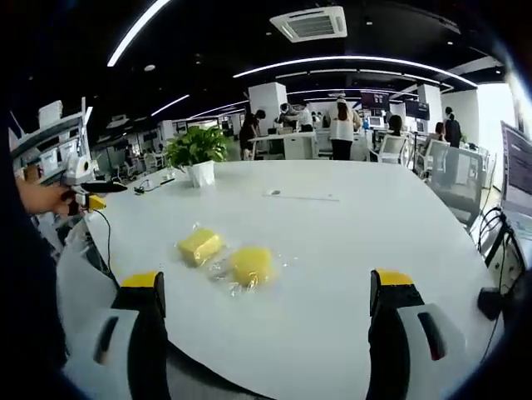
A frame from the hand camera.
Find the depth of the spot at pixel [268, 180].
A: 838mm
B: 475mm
A: 838mm
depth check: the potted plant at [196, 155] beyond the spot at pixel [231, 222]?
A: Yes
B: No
A: Yes
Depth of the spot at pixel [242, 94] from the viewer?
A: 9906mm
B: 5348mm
B: 5348mm
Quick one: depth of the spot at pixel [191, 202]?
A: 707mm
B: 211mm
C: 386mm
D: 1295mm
A: 707mm
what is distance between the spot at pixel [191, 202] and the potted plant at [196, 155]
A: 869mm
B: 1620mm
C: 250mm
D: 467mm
C: 250mm
